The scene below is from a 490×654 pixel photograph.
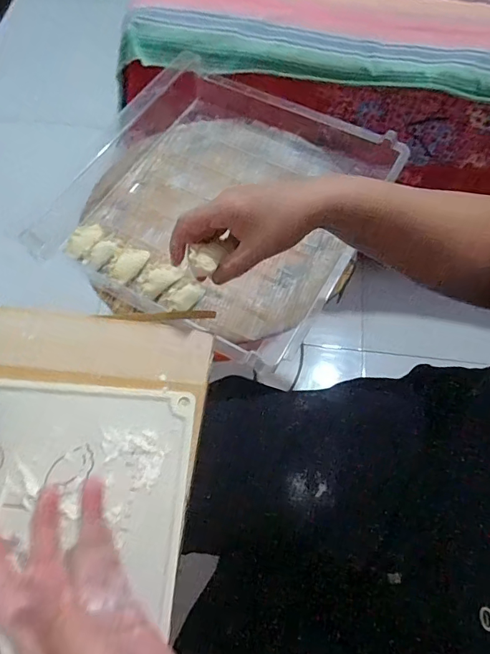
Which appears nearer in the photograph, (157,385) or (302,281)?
(157,385)

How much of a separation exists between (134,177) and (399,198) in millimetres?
391

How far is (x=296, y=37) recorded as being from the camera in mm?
659

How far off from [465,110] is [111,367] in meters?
0.65

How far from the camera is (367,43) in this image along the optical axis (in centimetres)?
65.7

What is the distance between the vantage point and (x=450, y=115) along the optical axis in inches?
27.47

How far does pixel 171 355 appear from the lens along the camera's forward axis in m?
0.41

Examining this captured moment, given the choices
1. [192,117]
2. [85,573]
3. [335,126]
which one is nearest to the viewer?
[85,573]

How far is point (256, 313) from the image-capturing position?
0.52 m

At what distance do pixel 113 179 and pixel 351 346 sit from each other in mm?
595

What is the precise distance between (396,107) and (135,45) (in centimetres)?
41.5

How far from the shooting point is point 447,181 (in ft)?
2.60

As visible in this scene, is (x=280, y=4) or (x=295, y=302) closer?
(x=295, y=302)

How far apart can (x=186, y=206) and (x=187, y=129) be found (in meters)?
0.14

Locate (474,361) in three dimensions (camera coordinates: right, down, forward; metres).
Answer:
(0.482, 0.073, 0.940)

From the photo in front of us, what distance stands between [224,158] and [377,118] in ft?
0.93

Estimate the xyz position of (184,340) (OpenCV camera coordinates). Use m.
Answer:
(-0.056, 0.012, 0.412)

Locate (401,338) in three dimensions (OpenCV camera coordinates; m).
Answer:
(0.338, 0.025, 0.971)

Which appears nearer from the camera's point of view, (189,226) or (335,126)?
(189,226)

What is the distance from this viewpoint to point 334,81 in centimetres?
68.0

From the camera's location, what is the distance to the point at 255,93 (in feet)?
2.08

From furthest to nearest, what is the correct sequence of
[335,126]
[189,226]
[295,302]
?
[335,126]
[295,302]
[189,226]

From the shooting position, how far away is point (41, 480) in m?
0.35
